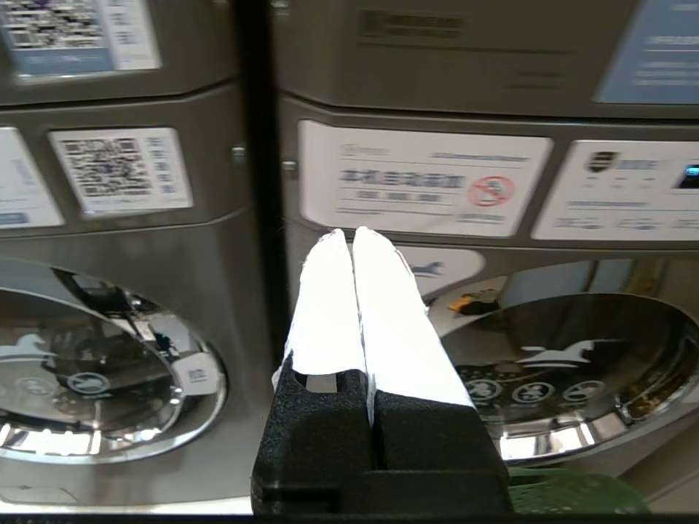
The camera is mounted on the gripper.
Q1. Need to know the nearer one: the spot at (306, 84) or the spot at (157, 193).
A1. The spot at (306, 84).

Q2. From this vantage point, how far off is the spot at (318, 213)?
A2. Approximately 42.4 cm.

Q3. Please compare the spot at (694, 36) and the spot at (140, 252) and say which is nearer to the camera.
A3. The spot at (694, 36).

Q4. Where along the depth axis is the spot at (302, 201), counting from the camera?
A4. Approximately 42.2 cm.

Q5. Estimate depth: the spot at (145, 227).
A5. Approximately 43.7 cm.

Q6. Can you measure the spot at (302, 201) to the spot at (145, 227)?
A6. Approximately 15.4 cm.

